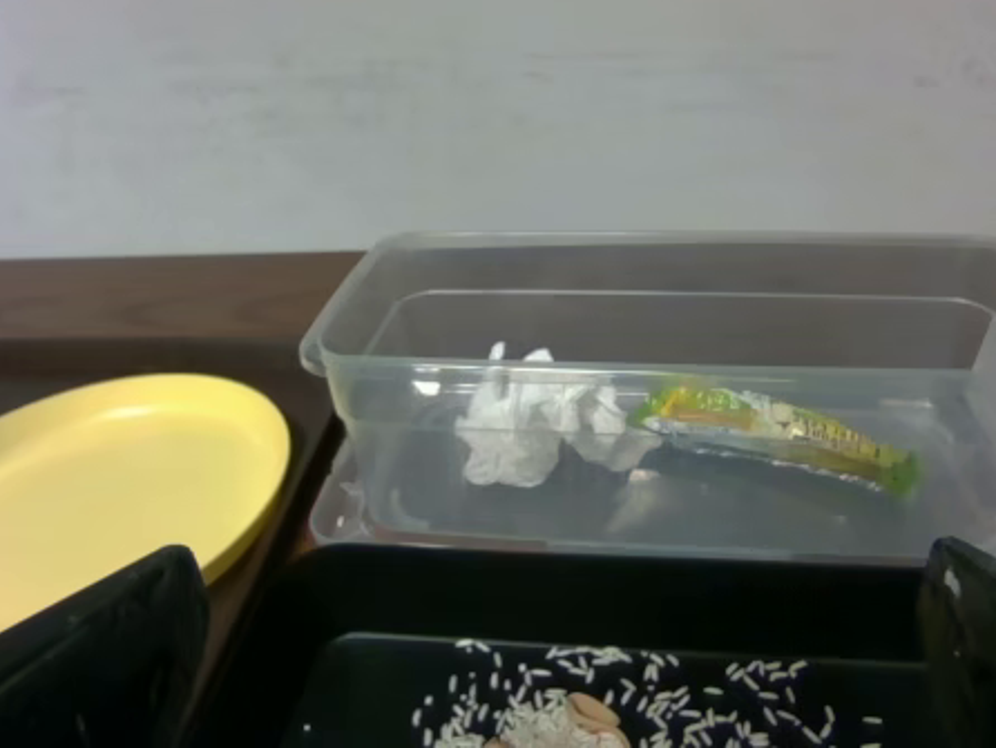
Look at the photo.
The side of the gripper that the snack wrapper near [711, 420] is on is the right.
The white tissue near [521, 416] sits 19.2 cm from the gripper's fingertips.
The remaining forward travel before the fingers are even with the snack wrapper is 17.3 cm.
